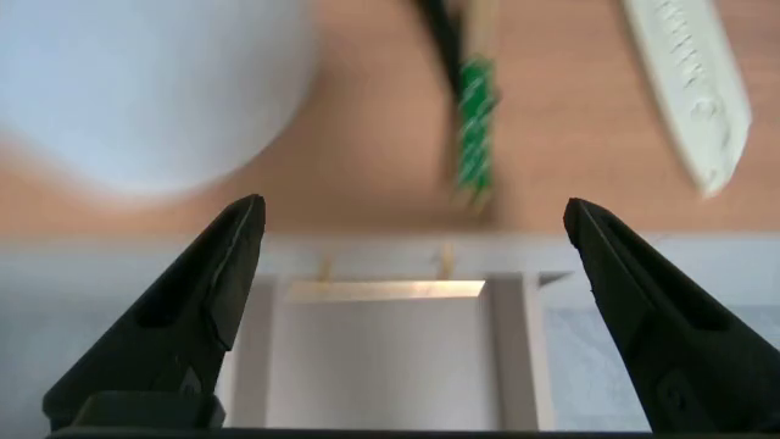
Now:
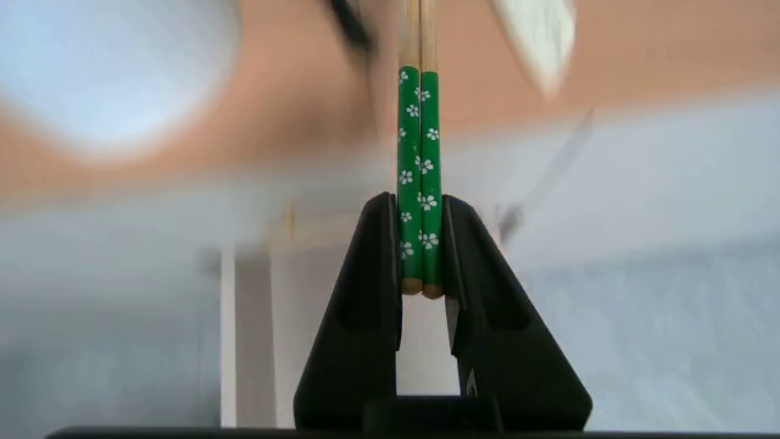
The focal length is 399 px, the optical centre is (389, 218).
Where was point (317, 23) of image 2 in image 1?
[402, 52]
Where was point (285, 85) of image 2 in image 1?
[358, 130]
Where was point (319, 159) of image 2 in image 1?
[396, 238]
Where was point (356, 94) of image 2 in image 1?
[447, 154]
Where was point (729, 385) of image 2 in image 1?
out of view
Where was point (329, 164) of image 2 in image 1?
[409, 246]
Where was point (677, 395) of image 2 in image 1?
out of view
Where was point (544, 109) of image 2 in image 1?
[677, 206]
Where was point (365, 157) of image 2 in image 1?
[454, 243]
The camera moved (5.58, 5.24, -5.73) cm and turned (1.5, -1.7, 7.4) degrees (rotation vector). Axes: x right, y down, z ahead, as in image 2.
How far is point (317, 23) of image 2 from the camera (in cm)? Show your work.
Same point in image 1: (402, 52)
Lens distortion: small
With the camera's turn undone = (402, 52) rotated by (-1.5, 1.7, -7.4) degrees = (393, 63)
Parallax in x = 393 - 317 = 76 px
Pixels from centre = 393 - 389 = 4 px
Depth = (focal length · move right - pixels from centre · move ahead) / parallax = (399 · 5.58 - 4 · (-5.73)) / 76 = (2226.42 - (-22.92)) / 76 = 2249.34 / 76 = 29.6 cm
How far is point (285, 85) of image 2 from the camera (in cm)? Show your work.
Same point in image 1: (358, 130)
Lens distortion: small
With the camera's turn undone = (358, 130) rotated by (-1.5, 1.7, -7.4) degrees = (360, 145)
Parallax in x = 360 - 285 = 75 px
Pixels from centre = 360 - 389 = -29 px
Depth = (focal length · move right - pixels from centre · move ahead) / parallax = (399 · 5.58 - (-29) · (-5.73)) / 75 = (2226.42 - 166.17) / 75 = 2060.25 / 75 = 27.5 cm
